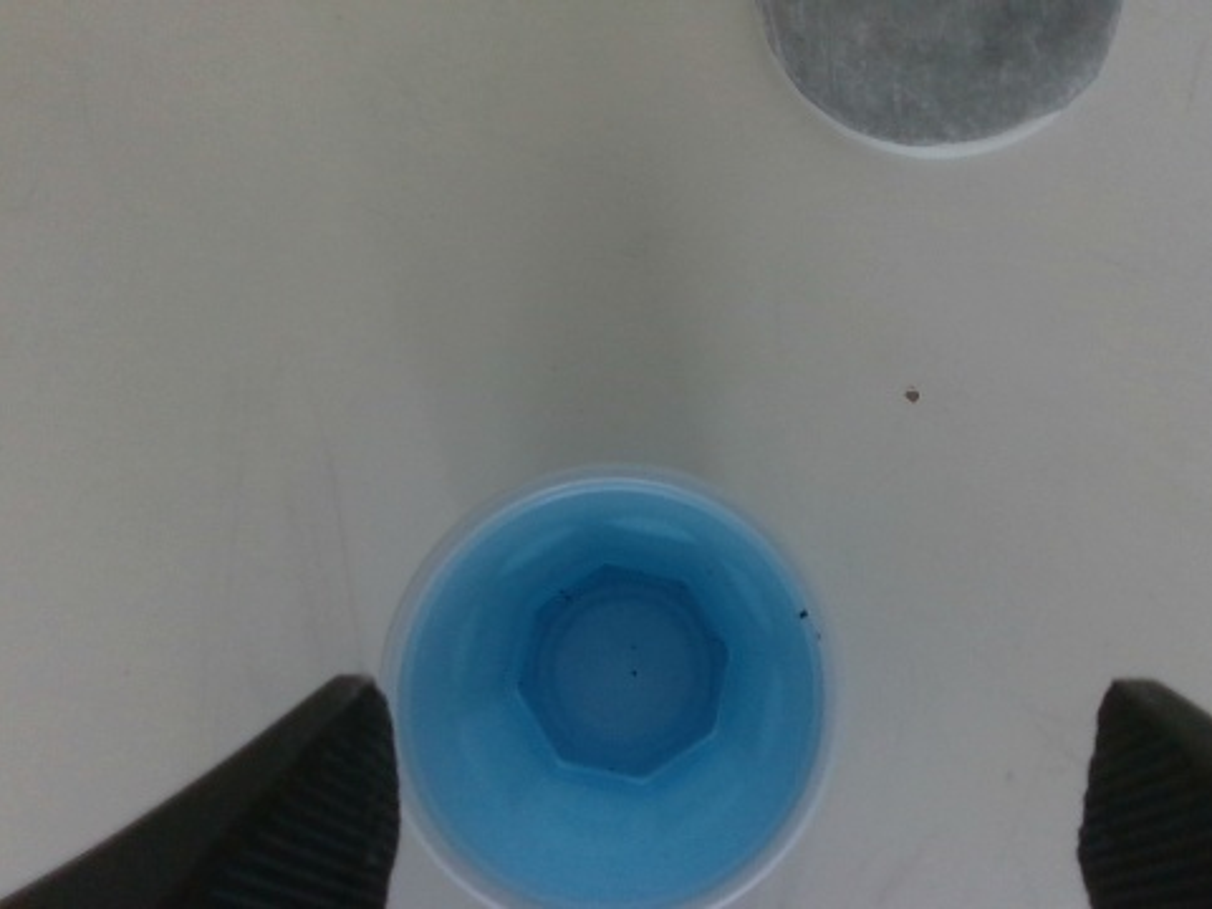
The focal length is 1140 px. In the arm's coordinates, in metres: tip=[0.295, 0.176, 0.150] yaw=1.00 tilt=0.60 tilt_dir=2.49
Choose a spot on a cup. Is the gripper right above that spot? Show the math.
Cup: pixel (612, 683)
Spot straight below the gripper: (681, 761)
Error right in the image ≈ -0.014 m
Error up in the image ≈ 0.017 m
Image right, in the arm's axes = (cos(yaw), sin(yaw)) = (cos(1.00), sin(1.00)) = (0.540, 0.841)
Image up, in the arm's axes = (-sin(yaw), cos(yaw)) = (-0.841, 0.540)
Move = error right × image right + error up × image up = -0.014 × (0.540, 0.841) + 0.017 × (-0.841, 0.540) = (-0.022, -0.003) m
Goal = tip + move = (0.295, 0.176) + (-0.022, -0.003) = (0.273, 0.173) m
Length of the move = √((-0.022)² + (-0.003)²) = 0.022 m
Lined up (within 0.02 m)? 0.022 ≥ 0.02, so no
